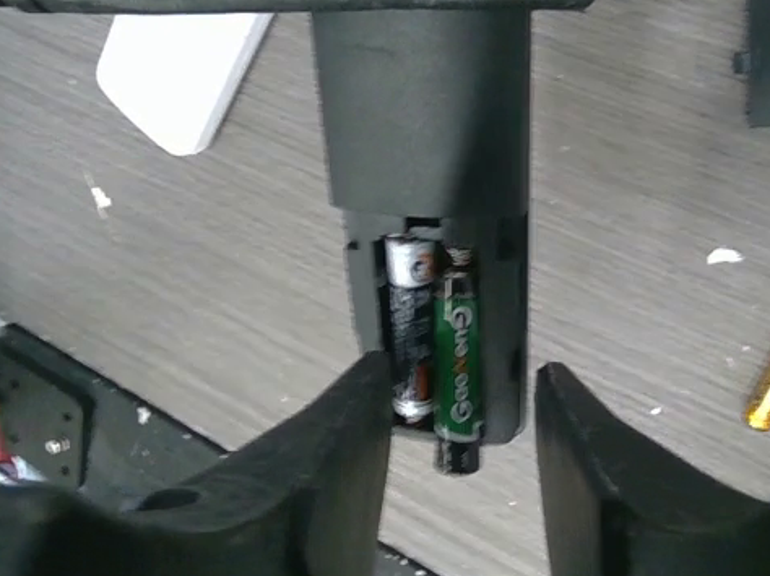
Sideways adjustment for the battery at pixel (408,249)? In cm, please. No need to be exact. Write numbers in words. Left by one centimetre
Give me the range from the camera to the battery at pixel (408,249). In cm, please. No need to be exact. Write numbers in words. Thirteen centimetres
